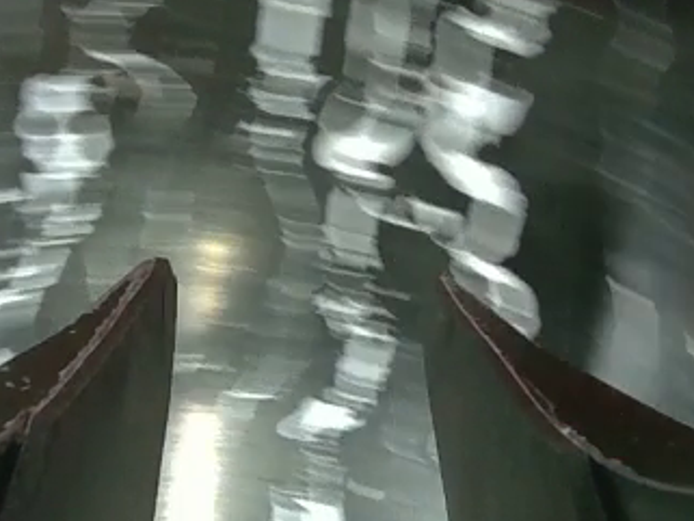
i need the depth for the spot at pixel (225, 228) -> 33.0 cm
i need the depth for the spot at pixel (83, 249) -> 34.2 cm
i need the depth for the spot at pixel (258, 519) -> 32.8 cm
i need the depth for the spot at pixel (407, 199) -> 31.6 cm
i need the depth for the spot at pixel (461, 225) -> 31.2 cm
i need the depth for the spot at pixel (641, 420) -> 8.8 cm
